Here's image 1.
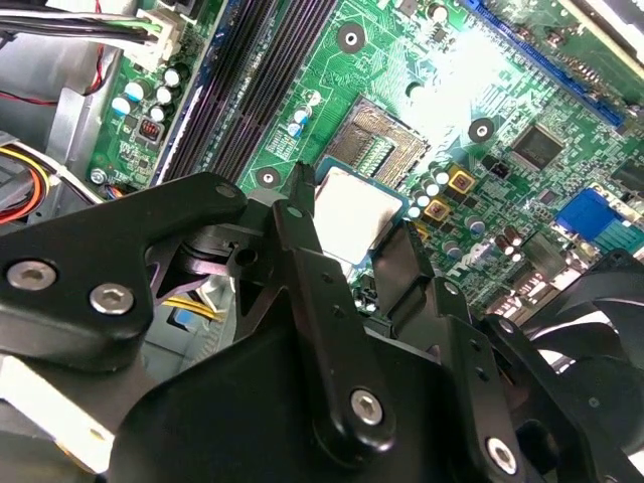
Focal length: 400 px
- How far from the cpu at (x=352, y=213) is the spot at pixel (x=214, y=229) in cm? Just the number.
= 6
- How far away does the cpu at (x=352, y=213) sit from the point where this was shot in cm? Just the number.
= 15
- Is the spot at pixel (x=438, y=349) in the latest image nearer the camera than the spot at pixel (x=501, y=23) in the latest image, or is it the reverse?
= spot at pixel (x=438, y=349) in the latest image
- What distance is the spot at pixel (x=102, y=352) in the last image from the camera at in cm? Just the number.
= 6
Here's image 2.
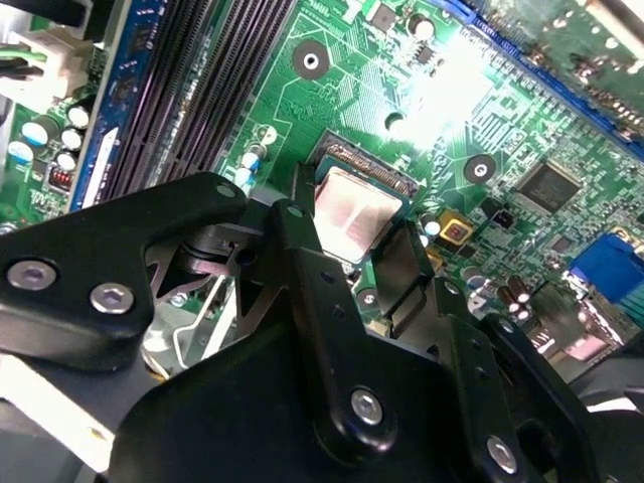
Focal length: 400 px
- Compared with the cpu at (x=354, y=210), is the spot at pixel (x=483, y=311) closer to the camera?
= no
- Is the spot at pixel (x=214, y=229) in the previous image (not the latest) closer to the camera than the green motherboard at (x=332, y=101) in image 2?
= yes
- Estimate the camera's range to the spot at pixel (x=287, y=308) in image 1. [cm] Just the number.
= 9
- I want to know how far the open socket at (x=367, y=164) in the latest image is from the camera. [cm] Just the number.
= 15
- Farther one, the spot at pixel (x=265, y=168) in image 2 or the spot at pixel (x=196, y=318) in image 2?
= spot at pixel (x=196, y=318) in image 2
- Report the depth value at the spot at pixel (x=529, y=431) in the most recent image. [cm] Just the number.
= 10
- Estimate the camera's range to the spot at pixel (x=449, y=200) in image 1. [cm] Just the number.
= 21
